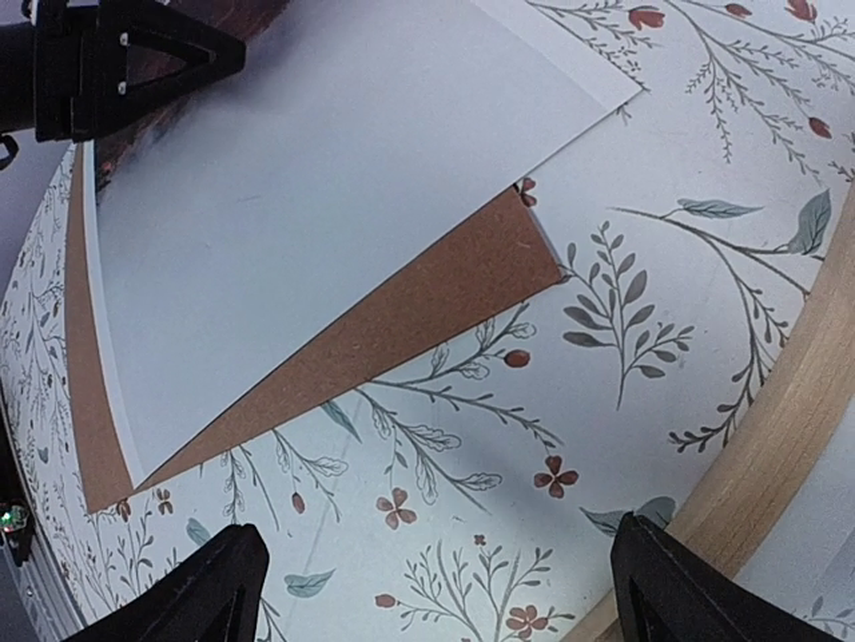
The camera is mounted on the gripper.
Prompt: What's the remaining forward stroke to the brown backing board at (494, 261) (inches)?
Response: 3 inches or so.

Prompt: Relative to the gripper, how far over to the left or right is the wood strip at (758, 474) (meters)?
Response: Close to 0.08 meters right.

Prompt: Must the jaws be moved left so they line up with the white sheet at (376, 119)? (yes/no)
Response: Yes

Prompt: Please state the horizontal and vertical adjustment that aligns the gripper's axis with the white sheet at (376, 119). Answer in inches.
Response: Move 1 inch left and 3 inches up.

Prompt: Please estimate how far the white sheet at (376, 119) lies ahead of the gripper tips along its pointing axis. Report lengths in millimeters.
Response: 134 millimeters.

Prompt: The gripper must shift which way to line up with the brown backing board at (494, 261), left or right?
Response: Right, that's it.

